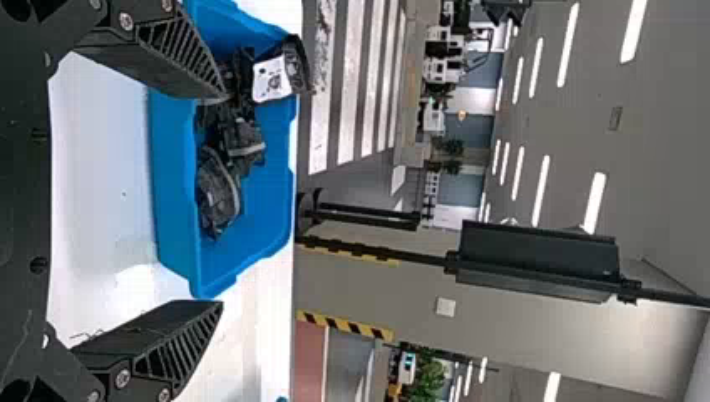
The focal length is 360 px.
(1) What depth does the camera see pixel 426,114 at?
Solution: It's about 30.7 ft away.
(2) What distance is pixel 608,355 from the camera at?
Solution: The camera is 7.8 ft from pixel 608,355.
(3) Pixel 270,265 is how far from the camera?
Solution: The camera is 2.3 ft from pixel 270,265.
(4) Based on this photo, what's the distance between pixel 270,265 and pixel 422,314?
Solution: About 7.2 ft apart.
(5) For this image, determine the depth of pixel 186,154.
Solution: The depth is 1.2 ft.
